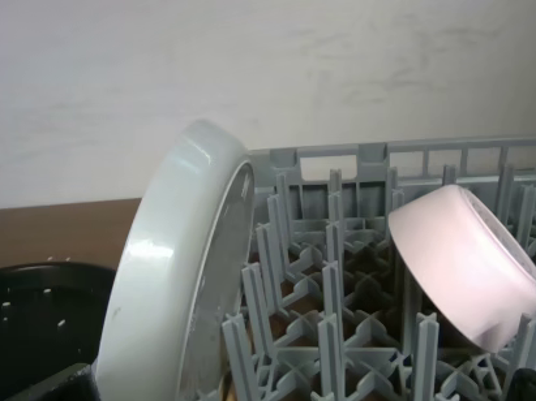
[request] Looking down the gripper's axis, how far ahead of the tips is the small white bowl at (475, 272)? Use m.
[reply] Around 0.151 m forward.
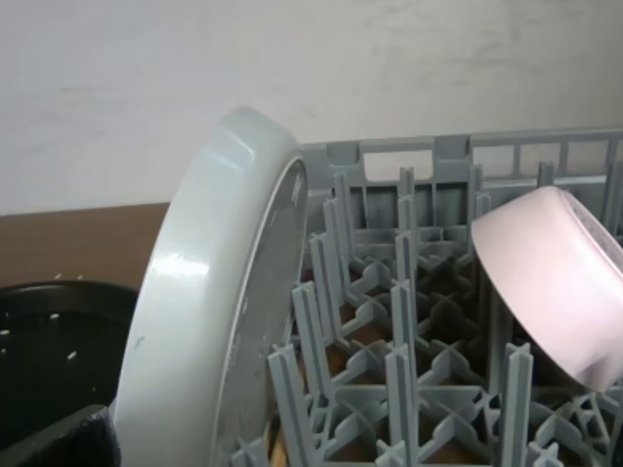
[request] Looking down the gripper's axis, how far ahead of the tips is the small white bowl at (577, 294)? Use m.
[reply] Around 0.151 m forward.
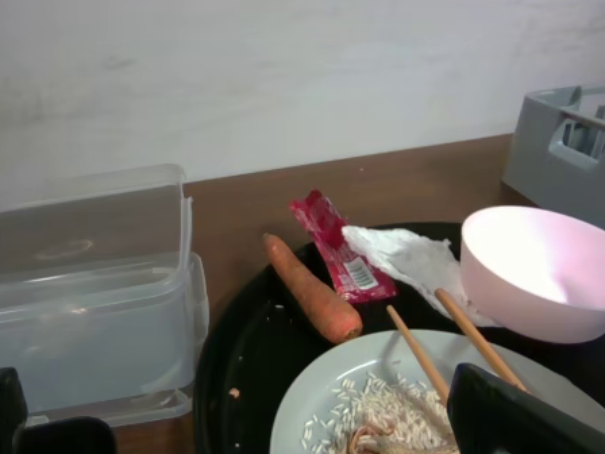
[request] Looking down the gripper's axis, how far ahead of the tips is the carrot at (334, 316)? Use m.
[reply] Around 0.194 m forward.
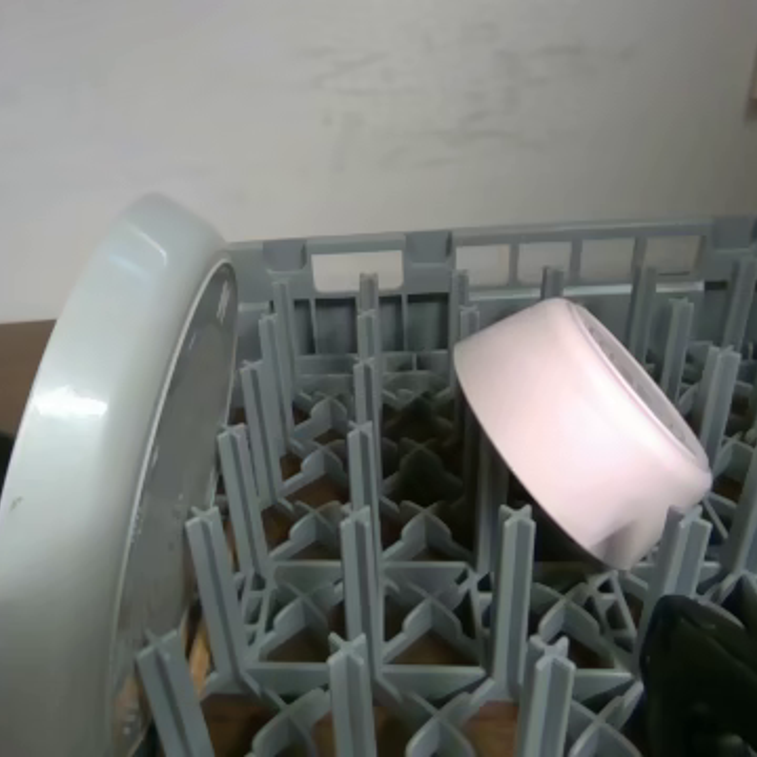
[request] Looking down the gripper's axis, how far ahead of the tips is the small white bowl at (594, 440)? Use m.
[reply] Around 0.151 m forward.
